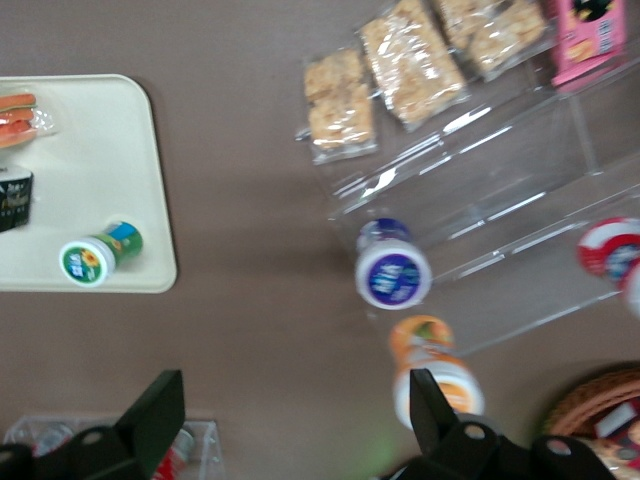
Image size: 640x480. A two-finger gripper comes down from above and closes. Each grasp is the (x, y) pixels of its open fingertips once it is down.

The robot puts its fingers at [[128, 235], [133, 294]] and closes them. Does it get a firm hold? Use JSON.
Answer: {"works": false, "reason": "slips"}

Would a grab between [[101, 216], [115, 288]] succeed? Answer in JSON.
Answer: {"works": true}

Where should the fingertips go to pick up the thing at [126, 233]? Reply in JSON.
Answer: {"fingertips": [[79, 227], [120, 279]]}

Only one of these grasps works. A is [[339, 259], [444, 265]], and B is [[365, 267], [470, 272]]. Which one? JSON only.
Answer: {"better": "A", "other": "finger_hits_object"}

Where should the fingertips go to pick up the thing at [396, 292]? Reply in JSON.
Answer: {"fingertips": [[345, 273], [437, 253]]}

